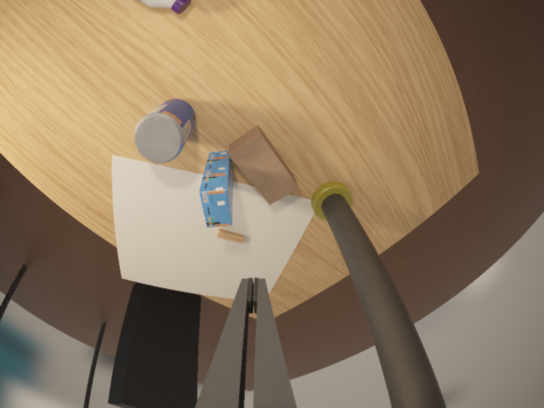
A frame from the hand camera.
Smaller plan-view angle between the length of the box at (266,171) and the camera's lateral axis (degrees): 57
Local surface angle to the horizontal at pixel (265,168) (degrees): 0
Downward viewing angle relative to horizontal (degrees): 54
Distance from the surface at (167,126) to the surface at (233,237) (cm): 31.2
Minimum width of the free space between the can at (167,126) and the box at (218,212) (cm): 5.0
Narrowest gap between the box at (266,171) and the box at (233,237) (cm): 12.6
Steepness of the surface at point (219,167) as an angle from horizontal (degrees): 90
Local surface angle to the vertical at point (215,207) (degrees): 90
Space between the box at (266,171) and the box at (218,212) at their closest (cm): 0.6
